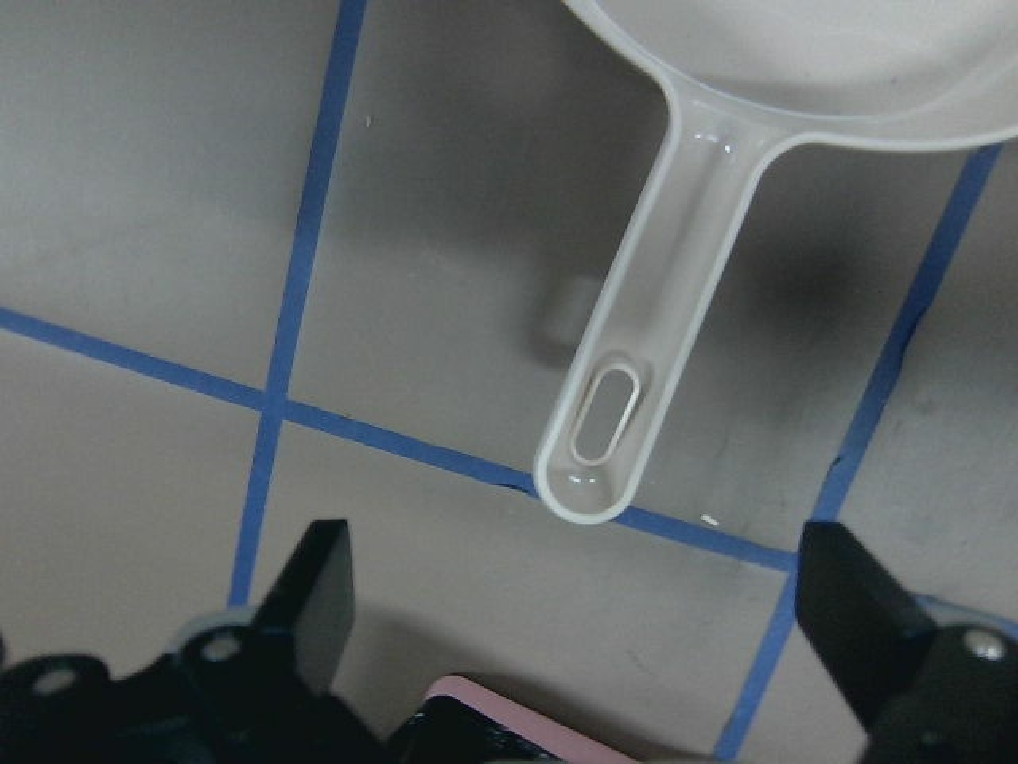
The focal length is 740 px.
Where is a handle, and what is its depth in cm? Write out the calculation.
Position in the image: (694, 167)
Endpoints: (580, 522), (727, 114)
Apparent size = √((727 − 580)² + (522 − 114)²) = 434 px
True size ≈ 16.0 cm
Depth = focal length × true size / apparent size = 740 × 16.0 / 434 = 27.3 cm
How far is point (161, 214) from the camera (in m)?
0.305
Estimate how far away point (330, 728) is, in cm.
8.9
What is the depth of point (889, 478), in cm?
30.2
